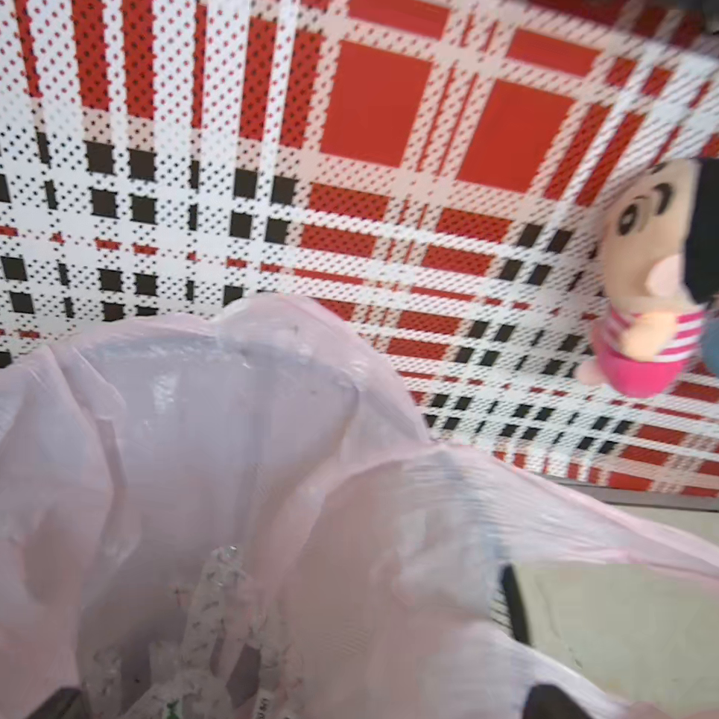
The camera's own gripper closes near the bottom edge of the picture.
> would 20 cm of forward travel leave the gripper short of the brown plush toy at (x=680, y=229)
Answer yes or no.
Yes
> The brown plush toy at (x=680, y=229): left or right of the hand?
Right
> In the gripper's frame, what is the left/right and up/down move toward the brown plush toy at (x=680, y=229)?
Right 25.7 cm, then up 4.6 cm
